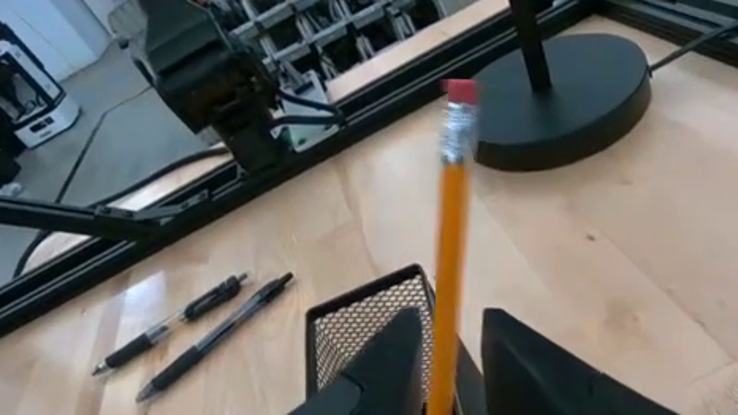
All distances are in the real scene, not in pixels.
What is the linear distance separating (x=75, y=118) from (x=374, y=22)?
148.61 inches

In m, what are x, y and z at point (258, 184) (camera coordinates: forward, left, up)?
(0.526, 0.110, 0.022)

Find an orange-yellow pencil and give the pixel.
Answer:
(444, 270)

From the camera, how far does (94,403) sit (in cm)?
39.8

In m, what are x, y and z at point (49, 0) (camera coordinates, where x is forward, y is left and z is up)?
(4.933, 2.891, 1.867)

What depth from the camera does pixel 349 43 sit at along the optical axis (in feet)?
6.76

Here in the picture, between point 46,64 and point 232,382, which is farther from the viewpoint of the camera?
point 46,64

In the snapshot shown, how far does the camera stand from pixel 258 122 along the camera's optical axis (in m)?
0.50

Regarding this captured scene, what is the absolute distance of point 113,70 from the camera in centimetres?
531.9

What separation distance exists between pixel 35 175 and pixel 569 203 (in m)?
4.56

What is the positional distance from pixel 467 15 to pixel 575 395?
64.2 centimetres

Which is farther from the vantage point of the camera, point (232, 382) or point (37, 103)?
point (37, 103)

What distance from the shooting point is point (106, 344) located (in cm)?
45.2

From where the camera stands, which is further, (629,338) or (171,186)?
(171,186)

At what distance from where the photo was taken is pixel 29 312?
0.54m

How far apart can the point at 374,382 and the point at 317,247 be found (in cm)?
35.5

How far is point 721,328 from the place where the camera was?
0.23 meters

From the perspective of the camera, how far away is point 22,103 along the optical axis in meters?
4.61
